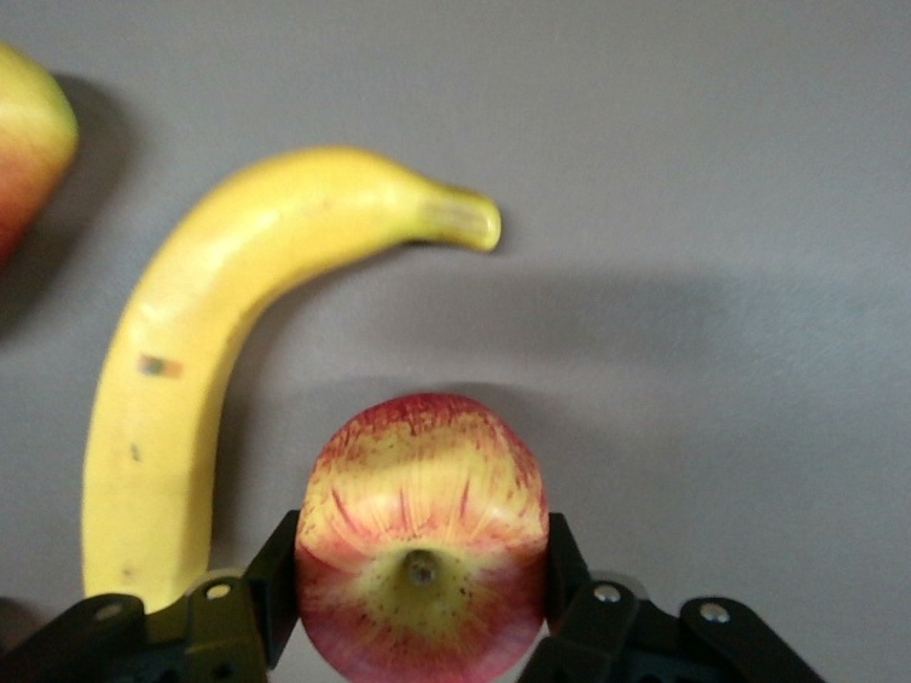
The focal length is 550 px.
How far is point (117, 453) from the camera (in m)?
0.161
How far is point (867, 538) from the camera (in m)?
0.207
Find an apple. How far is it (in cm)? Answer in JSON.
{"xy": [422, 541], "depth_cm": 12.4}
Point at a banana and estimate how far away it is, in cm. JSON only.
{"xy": [302, 214], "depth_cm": 16.0}
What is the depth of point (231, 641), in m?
0.090
